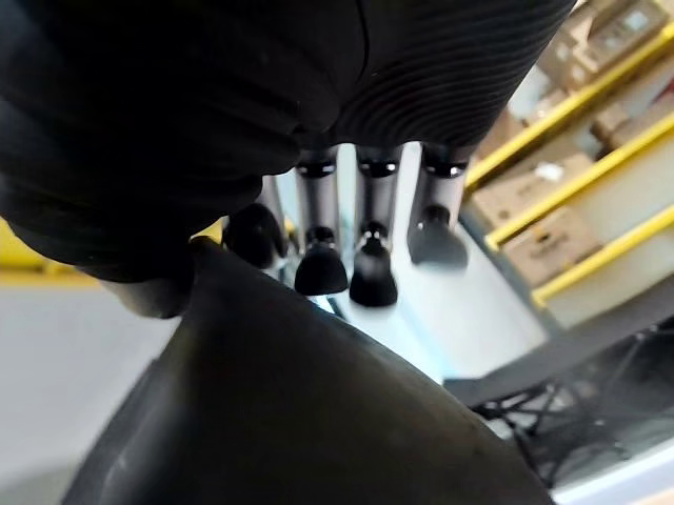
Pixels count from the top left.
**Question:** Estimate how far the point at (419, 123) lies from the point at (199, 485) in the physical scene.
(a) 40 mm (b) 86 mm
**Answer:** b

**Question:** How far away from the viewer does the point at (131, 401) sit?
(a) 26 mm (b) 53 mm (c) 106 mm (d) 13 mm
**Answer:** b

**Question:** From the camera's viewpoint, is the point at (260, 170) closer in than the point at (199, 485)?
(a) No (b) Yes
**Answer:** a

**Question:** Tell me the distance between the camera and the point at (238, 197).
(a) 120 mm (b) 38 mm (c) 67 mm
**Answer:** c

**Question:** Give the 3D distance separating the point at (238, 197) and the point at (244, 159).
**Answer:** 11 mm

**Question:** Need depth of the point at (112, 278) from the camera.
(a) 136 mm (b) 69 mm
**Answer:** b

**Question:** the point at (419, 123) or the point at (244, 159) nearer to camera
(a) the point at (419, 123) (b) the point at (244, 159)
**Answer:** b

